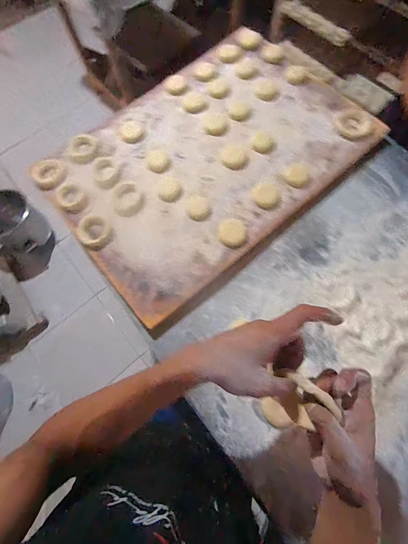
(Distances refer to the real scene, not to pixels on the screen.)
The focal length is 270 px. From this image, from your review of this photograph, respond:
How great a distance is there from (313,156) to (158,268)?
379 millimetres

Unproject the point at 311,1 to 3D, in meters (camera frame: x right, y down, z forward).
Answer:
(0.535, -1.342, 1.301)

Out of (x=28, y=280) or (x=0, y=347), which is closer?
(x=0, y=347)

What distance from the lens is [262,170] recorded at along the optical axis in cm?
53.4

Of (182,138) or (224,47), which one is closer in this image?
(182,138)

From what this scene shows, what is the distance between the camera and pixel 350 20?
128.6cm

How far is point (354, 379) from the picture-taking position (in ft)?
0.95

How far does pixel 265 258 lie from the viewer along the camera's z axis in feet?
1.65

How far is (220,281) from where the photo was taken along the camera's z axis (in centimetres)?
48.6

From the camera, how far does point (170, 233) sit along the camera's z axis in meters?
0.51

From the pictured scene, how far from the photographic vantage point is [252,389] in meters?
0.26

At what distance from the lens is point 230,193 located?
1.709 ft

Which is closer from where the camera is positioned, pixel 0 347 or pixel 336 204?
pixel 336 204

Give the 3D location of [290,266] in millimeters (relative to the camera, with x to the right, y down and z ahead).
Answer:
(159, -12, 497)

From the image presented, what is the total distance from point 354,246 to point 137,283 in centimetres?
40.7

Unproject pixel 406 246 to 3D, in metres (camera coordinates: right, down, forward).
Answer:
(0.369, -0.048, 0.488)

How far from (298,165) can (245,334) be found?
39.9cm

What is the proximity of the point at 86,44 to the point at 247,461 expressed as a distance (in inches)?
77.93

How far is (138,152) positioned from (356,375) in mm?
545

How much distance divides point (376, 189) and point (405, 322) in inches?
10.39

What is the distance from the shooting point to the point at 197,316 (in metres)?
0.48

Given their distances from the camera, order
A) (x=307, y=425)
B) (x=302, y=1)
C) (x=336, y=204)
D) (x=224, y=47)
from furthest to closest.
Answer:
(x=302, y=1)
(x=224, y=47)
(x=336, y=204)
(x=307, y=425)

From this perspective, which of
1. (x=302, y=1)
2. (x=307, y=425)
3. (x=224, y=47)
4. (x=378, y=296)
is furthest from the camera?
(x=302, y=1)
